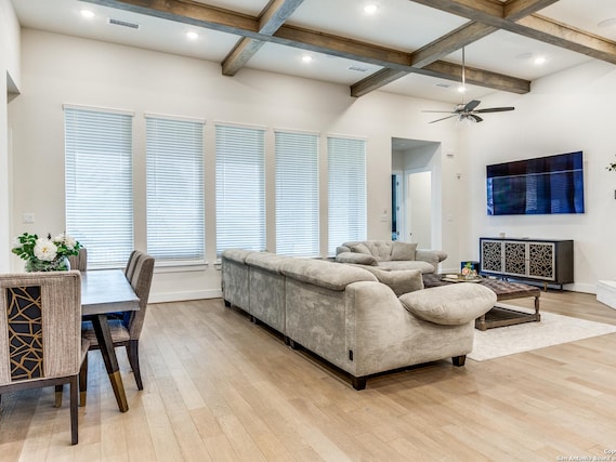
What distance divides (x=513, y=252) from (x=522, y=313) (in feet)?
7.93

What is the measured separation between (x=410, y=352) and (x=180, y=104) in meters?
4.80

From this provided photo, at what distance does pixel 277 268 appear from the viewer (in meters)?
3.66

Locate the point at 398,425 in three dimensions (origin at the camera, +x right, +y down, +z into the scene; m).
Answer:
(0.51, 1.10, 2.26)

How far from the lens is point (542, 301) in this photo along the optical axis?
5.70 m

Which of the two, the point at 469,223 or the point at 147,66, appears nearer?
the point at 147,66

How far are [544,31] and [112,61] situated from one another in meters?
5.52

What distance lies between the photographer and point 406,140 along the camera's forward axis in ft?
26.2

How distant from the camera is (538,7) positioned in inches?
161

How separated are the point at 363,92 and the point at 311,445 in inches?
242

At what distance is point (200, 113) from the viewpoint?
5.94 metres

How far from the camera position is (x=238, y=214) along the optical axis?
20.6 feet

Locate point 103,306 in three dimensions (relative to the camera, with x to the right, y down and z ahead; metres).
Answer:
(-1.14, 0.42, 2.21)

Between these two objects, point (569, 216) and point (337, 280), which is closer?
point (337, 280)

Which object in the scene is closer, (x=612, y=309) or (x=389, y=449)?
(x=389, y=449)

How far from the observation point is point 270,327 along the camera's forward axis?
14.2 feet

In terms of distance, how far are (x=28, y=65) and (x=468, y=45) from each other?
5.84 meters

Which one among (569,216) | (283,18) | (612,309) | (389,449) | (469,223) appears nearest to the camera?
(389,449)

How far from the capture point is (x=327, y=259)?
7017mm

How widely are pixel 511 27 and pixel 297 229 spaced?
13.3 ft

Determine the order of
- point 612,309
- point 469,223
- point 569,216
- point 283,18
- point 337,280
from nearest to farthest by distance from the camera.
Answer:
point 337,280
point 283,18
point 612,309
point 569,216
point 469,223

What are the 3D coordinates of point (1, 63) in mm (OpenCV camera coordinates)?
(-2934, -1606, 3768)

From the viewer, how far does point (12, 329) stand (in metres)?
1.88
